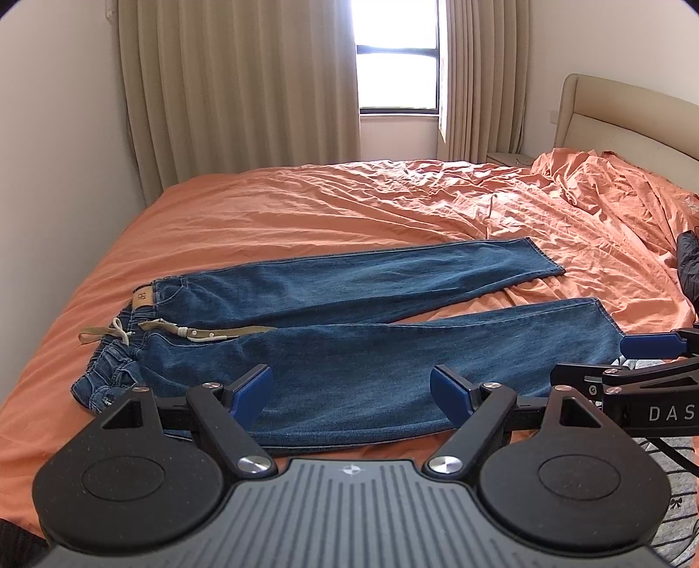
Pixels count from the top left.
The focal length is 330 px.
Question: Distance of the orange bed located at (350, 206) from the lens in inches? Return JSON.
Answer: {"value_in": 37.7}

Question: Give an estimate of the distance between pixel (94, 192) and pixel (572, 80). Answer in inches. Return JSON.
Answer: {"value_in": 104.6}

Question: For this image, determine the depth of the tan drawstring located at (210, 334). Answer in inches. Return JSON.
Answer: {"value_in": 20.1}

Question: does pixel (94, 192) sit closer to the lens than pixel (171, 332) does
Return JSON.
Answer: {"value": false}

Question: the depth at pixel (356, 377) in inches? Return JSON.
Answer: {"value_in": 18.2}

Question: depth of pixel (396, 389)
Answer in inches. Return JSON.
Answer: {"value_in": 17.4}

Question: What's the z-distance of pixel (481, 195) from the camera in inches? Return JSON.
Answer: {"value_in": 42.3}

